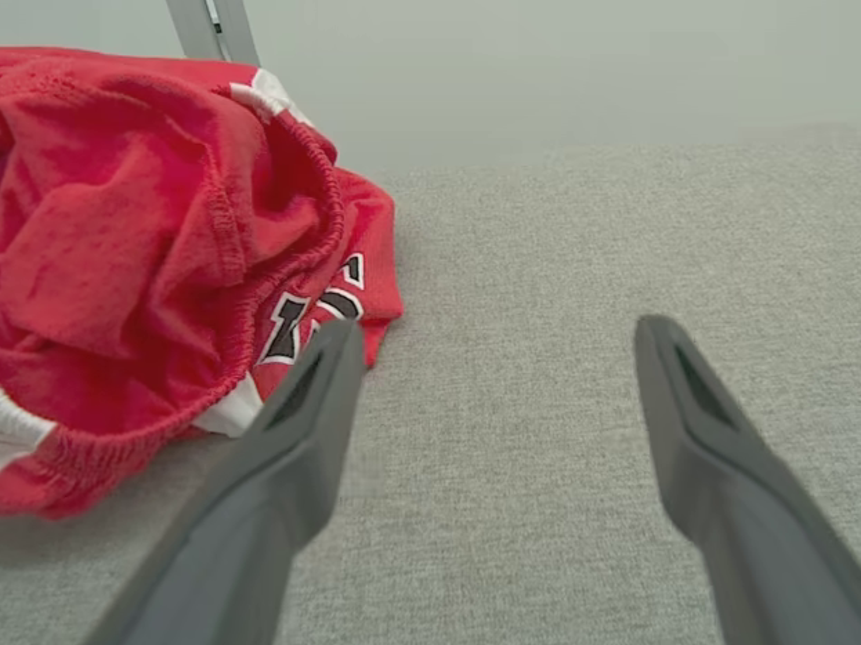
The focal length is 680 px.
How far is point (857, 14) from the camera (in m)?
0.77
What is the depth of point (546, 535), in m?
0.21
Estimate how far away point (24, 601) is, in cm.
20.8
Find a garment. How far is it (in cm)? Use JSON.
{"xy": [114, 229], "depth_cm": 20.5}
